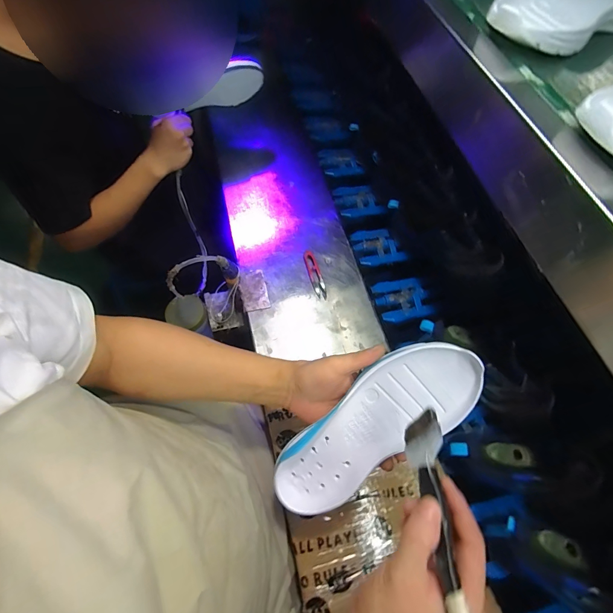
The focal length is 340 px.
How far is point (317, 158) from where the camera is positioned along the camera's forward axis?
87.4 cm

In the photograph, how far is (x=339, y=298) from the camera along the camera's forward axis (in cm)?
64.3

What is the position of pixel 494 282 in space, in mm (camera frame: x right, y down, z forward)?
(393, -50, 707)

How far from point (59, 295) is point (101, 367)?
102 mm

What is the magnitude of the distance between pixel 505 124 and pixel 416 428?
802mm

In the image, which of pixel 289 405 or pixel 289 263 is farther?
pixel 289 263

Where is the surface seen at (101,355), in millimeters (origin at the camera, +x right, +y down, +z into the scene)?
(-223, 53, 367)

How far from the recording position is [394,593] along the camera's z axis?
23.9 cm

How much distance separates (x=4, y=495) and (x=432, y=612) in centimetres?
26.9

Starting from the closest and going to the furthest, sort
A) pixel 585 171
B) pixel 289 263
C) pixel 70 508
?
pixel 70 508 < pixel 585 171 < pixel 289 263

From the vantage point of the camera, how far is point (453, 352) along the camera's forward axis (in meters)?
0.351

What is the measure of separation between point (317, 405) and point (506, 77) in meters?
0.435

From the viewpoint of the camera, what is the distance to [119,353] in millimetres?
372

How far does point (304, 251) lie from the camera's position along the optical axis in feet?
2.262

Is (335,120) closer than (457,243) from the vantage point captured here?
No

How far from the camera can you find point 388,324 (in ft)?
2.207

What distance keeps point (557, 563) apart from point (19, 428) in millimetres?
590

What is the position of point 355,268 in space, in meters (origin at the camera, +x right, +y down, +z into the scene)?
(0.097, -0.077, 0.677)

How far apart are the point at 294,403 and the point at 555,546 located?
37.5 cm

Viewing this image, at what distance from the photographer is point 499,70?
385 millimetres

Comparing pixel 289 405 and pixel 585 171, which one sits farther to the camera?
pixel 289 405

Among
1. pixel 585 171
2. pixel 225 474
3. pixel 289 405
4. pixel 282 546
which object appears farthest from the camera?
pixel 282 546

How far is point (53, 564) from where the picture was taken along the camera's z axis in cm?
16.5
